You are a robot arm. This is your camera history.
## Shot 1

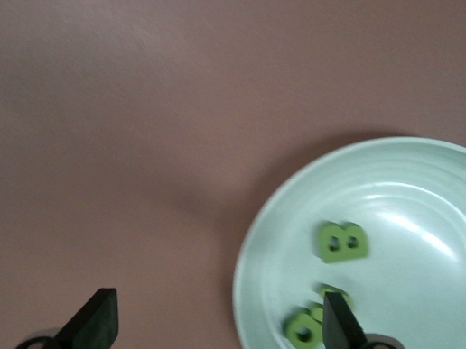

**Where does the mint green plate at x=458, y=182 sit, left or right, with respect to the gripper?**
Right.

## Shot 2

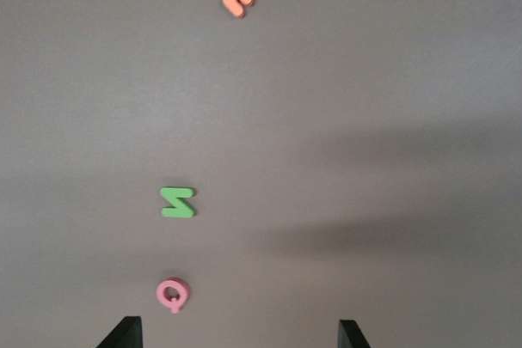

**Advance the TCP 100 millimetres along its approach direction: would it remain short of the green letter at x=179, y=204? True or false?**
True.

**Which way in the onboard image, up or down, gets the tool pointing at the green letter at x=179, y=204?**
Up.

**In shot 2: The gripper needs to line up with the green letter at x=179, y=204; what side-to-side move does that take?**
70 millimetres to the left.

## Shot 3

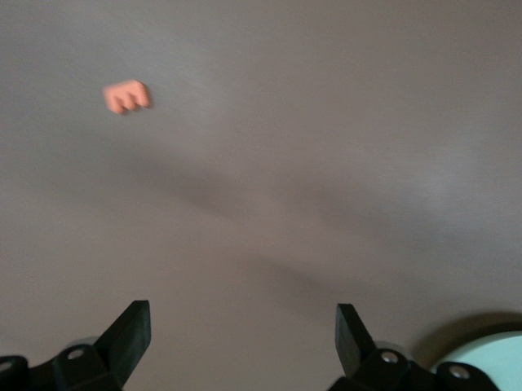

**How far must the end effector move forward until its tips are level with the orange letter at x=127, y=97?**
About 112 millimetres.

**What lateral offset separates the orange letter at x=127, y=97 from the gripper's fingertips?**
104 millimetres to the left.

